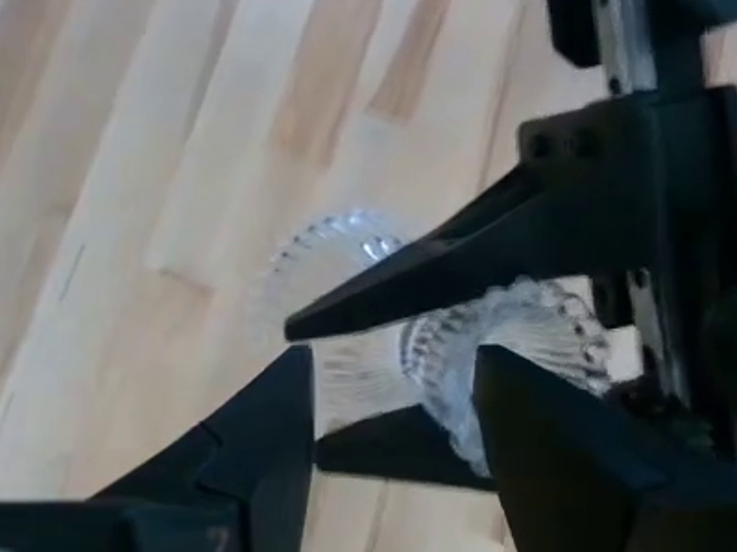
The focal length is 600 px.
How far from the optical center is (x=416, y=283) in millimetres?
125

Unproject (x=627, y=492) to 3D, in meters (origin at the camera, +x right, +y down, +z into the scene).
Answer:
(0.026, 0.022, 0.062)

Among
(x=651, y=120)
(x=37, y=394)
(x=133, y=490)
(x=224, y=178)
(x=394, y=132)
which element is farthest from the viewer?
(x=394, y=132)

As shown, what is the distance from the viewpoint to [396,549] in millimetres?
363

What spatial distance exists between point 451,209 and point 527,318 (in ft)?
0.936

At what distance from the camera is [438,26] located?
1.359 feet

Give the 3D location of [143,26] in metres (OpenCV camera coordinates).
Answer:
(-0.138, -0.152, 0.361)

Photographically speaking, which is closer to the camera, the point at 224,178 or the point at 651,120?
the point at 651,120

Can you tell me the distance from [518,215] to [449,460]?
0.052m

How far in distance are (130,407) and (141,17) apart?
23.3 centimetres

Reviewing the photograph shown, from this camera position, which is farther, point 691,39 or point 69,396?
point 69,396

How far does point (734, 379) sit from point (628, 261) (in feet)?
0.097

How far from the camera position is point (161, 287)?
346 mm

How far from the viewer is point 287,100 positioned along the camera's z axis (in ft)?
1.244

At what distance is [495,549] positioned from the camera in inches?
14.95

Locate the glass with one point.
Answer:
[473,344]

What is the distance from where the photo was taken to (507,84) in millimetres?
423

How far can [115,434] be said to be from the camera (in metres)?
0.330
